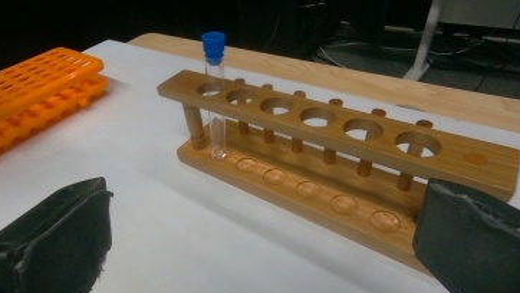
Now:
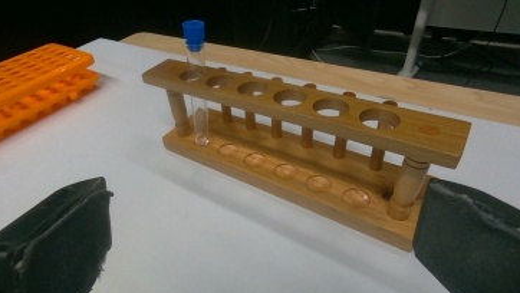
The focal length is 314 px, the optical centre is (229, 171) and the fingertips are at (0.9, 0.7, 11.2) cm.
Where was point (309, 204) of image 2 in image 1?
[335, 227]
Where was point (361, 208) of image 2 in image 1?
[391, 233]
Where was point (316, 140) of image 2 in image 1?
[340, 155]
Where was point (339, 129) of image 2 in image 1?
[373, 155]
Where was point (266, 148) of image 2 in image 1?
[286, 163]
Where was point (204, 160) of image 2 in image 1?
[221, 175]
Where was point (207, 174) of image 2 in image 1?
[225, 190]
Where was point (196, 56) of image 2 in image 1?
[215, 69]
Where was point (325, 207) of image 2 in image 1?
[352, 231]
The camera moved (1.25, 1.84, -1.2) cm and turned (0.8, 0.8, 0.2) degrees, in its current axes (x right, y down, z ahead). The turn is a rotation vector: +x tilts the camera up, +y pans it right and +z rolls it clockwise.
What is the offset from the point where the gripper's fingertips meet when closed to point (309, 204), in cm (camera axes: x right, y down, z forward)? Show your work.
Match in image 1: (335, 227)
Lens distortion: small
Corrected for the turn = (335, 227) rotated by (-0.8, -0.8, -0.2) degrees = (331, 231)
Disparity in y = 231 - 204 = 27 px
Pixels from centre = 231 - 171 = 60 px
Depth = (focal length * move down - pixels from centre * move ahead) / disparity = (314 * 1.84 - 60 * (-1.2)) / 27 = (577.76 - (-72)) / 27 = 649.76 / 27 = 24.1 cm
Right of the camera = (x - centre x) * depth / focal length = (309 - 229) * 24.1 / 314 = 6.1 cm
Down from the camera = (y - centre y) * depth / focal length = (204 - 171) * 24.1 / 314 = 2.5 cm
Offset = (right, down, depth) - fingertips = (6.1, 2.5, 24.1) - (0.9, 0.7, 11.2) = (5.2, 1.8, 12.9) cm
Would closing now pinch that exact spot? no
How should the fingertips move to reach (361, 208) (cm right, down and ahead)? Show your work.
Match in image 1: (391, 233)
Lens distortion: small
Corrected for the turn = (391, 233) rotated by (-0.8, -0.8, -0.2) degrees = (386, 237)
Disparity in y = 237 - 208 = 29 px
Pixels from centre = 237 - 171 = 66 px
Depth = (focal length * move down - pixels from centre * move ahead) / disparity = (314 * 1.84 - 66 * (-1.2)) / 29 = (577.76 - (-79.2)) / 29 = 656.96 / 29 = 22.7 cm
Right of the camera = (x - centre x) * depth / focal length = (361 - 229) * 22.7 / 314 = 9.5 cm
Down from the camera = (y - centre y) * depth / focal length = (208 - 171) * 22.7 / 314 = 2.7 cm
Offset = (right, down, depth) - fingertips = (9.5, 2.7, 22.7) - (0.9, 0.7, 11.2) = (8.6, 2.0, 11.5) cm
Would closing now pinch that exact spot? no
